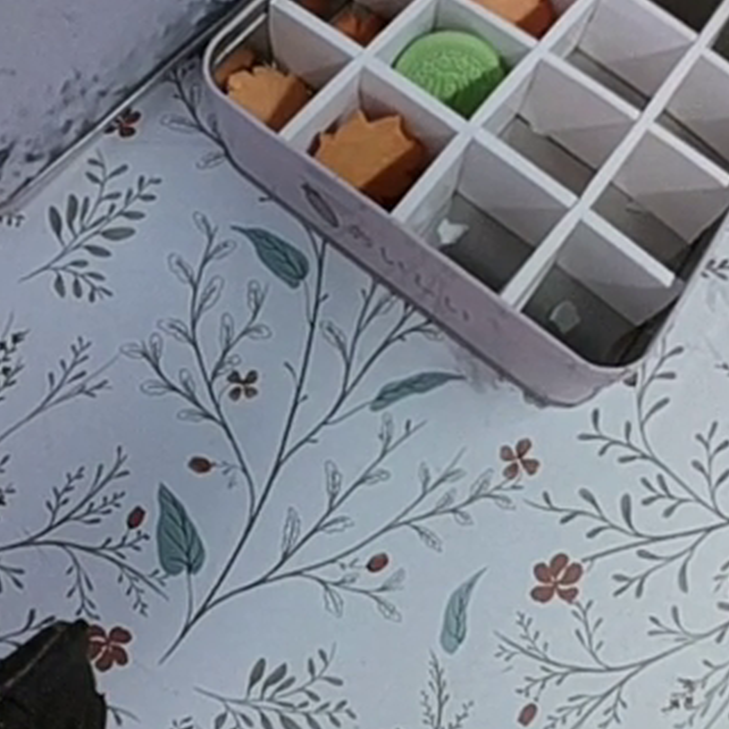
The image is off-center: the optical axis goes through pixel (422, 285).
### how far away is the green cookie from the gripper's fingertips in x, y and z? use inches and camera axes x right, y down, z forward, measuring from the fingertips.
[0.5, -5.2, 7.3]

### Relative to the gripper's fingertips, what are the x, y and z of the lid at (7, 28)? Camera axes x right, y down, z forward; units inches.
[-7.5, -6.7, 8.5]

